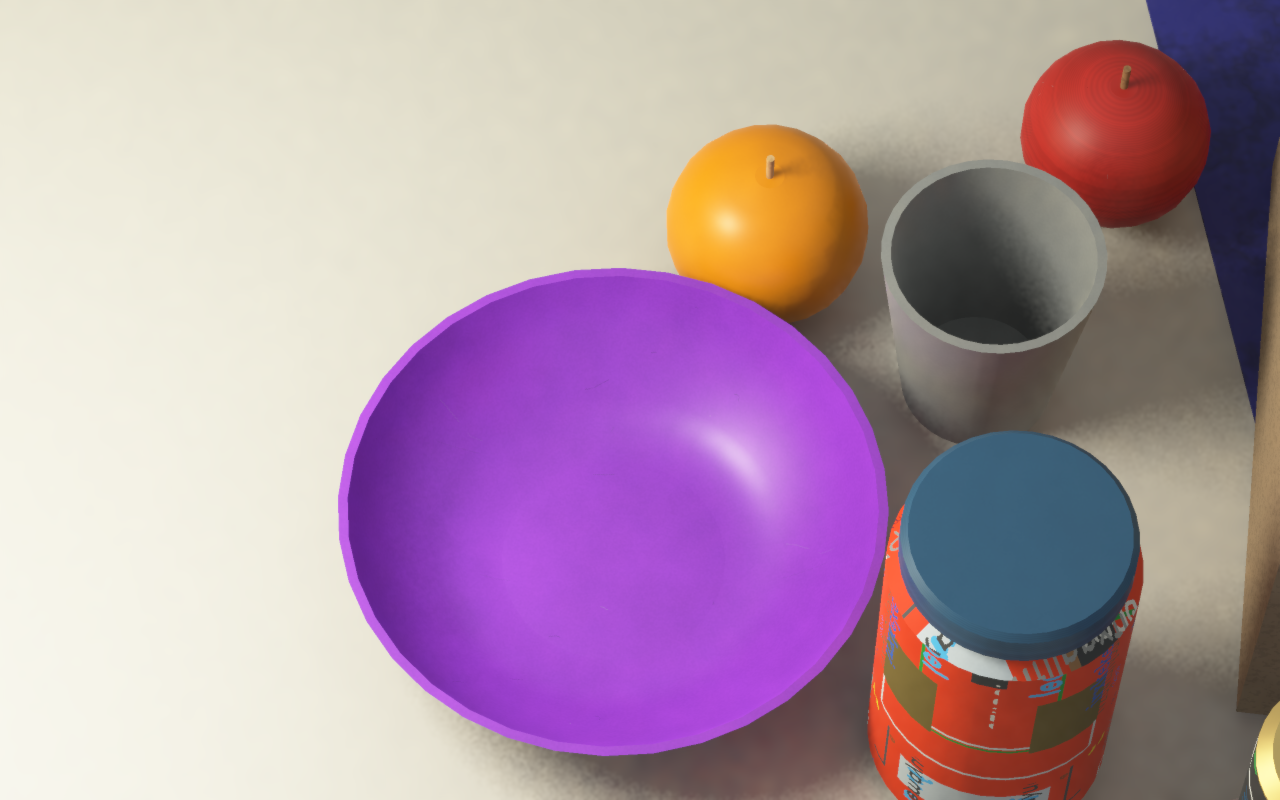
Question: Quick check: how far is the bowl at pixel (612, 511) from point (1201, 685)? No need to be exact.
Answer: 0.2 metres

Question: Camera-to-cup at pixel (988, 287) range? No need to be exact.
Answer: 1.4 metres

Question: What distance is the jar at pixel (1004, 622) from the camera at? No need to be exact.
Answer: 1.2 metres

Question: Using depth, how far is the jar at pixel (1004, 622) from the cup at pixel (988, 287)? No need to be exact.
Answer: 0.2 metres

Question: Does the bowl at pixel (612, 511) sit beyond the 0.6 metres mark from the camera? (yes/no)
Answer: yes

